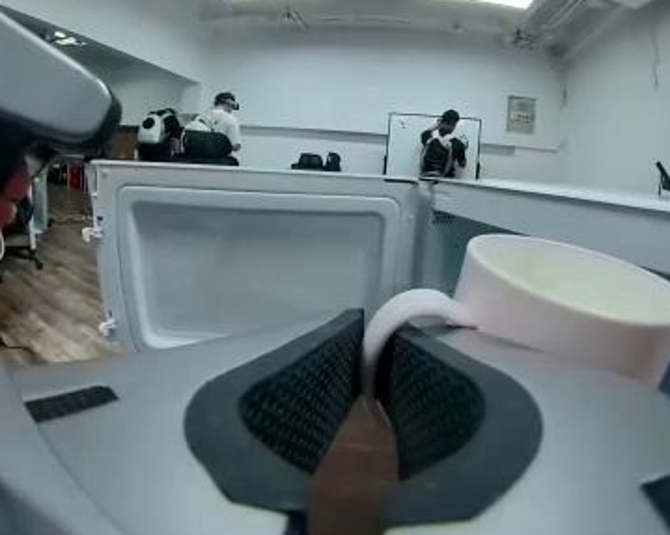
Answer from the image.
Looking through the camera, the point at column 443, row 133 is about 2.66 m away.
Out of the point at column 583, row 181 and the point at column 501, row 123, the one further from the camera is the point at column 501, row 123.
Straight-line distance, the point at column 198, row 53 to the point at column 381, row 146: 3.31 m.
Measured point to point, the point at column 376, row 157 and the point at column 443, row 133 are 1.31 m apart.
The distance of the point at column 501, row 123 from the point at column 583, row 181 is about 1.43 m.
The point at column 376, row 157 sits 3.82 m from the camera.
